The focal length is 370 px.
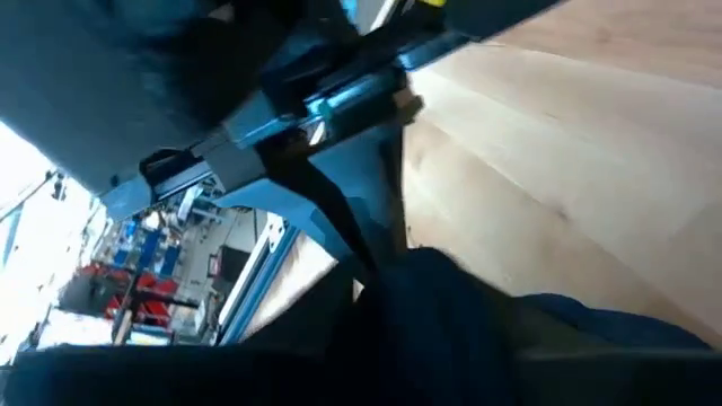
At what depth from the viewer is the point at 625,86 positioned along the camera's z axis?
0.675ft

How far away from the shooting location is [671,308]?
155 mm

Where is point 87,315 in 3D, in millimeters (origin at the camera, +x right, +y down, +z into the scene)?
(-3000, 1185, 3926)

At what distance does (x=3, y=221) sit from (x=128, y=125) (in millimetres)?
5326

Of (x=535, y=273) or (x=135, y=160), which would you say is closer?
(x=135, y=160)

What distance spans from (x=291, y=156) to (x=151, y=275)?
16.278 ft

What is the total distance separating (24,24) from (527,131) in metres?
0.264

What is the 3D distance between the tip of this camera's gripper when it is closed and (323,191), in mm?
42

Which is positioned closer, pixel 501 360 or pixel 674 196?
pixel 501 360

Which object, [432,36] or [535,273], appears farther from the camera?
[535,273]

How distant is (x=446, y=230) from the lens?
295 millimetres

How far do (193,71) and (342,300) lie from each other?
5.1 centimetres

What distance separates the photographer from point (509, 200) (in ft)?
0.822

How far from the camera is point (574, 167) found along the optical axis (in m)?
0.216

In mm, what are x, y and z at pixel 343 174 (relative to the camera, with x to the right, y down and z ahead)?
(-7, -11, 125)

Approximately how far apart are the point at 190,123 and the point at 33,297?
522.4 cm

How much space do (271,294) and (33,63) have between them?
57.8 centimetres

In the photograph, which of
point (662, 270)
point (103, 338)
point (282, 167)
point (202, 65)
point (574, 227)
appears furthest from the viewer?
point (103, 338)

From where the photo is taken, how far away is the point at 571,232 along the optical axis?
0.205 meters

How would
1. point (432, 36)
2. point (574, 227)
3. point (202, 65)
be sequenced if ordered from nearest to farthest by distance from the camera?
point (202, 65), point (432, 36), point (574, 227)

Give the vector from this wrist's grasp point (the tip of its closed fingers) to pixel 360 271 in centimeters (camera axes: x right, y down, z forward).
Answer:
(-1.1, 0.7, 3.7)

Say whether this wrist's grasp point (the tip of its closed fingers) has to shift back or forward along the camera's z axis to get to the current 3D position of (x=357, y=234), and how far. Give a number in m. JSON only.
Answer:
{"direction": "forward", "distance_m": 0.032}

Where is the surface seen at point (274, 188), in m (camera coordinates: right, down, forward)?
(-0.031, -0.006, 0.126)

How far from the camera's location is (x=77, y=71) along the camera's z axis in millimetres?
61

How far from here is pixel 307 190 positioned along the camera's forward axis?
130mm

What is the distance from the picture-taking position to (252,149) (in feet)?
0.396

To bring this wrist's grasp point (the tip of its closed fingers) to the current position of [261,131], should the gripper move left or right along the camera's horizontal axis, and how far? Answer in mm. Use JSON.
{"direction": "left", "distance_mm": 41}
